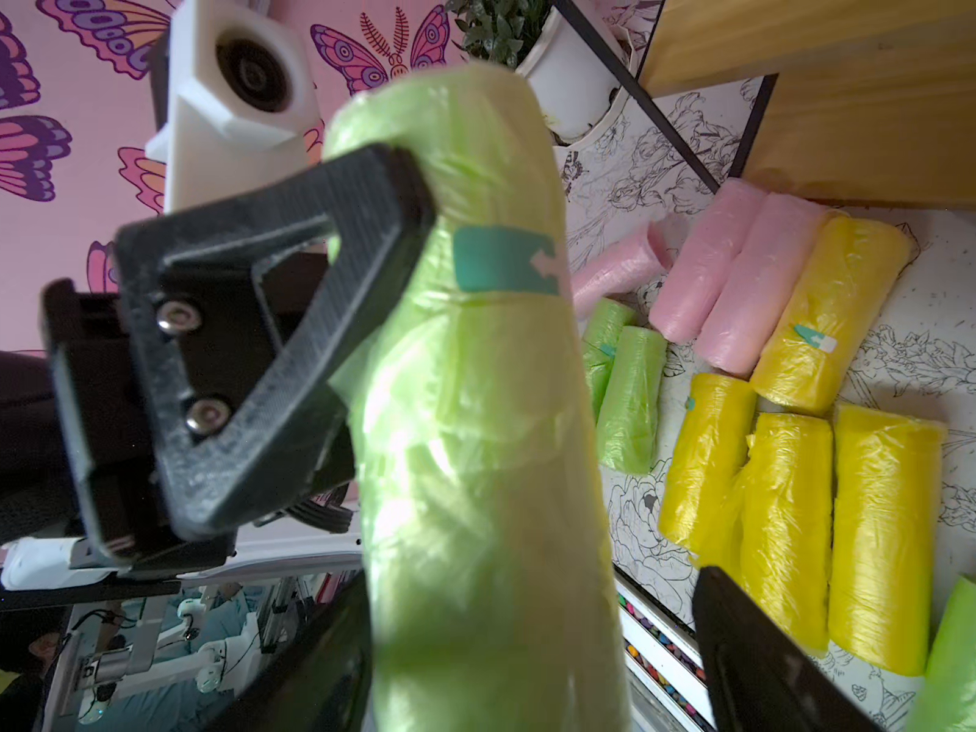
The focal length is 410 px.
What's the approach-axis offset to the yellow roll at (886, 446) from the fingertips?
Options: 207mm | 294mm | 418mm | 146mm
146mm

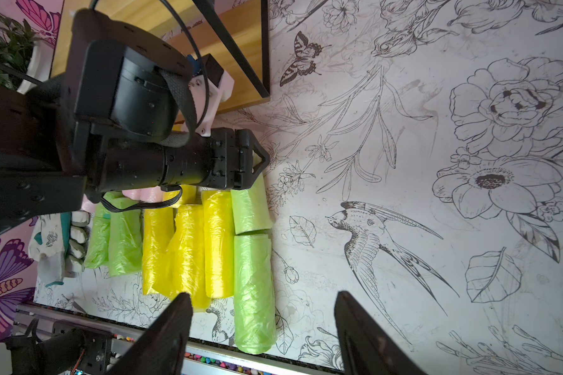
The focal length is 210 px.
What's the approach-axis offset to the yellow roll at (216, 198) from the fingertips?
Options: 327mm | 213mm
213mm

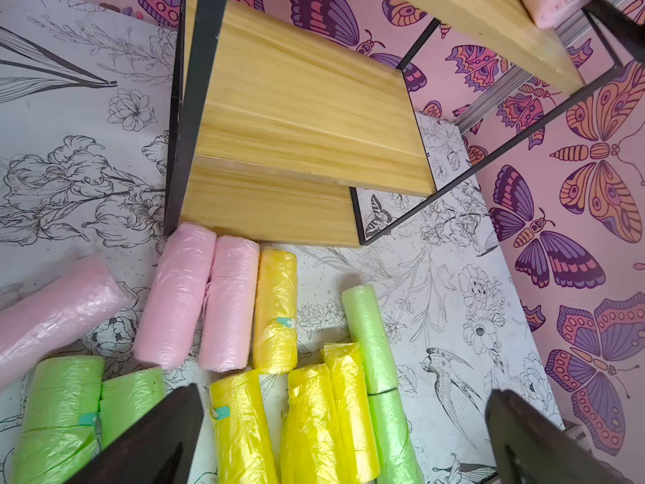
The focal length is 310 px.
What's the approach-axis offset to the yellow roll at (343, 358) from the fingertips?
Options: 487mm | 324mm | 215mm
215mm

